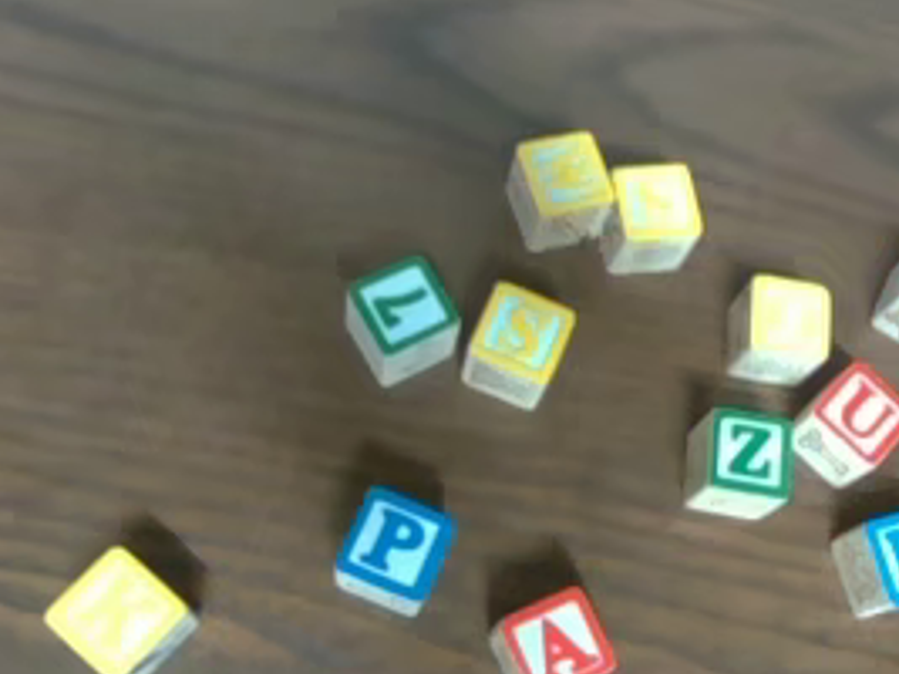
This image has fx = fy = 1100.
> Would shifting the yellow-topped cube at (654, 230) to the left, in the camera's view, reduce its clearance from the yellow cube at (122, 618)?
yes
> If this image were mirrored top-to-bottom, would the yellow cube at (122, 618) then be to the right or left of the yellow-topped cube at (654, 230)?
left
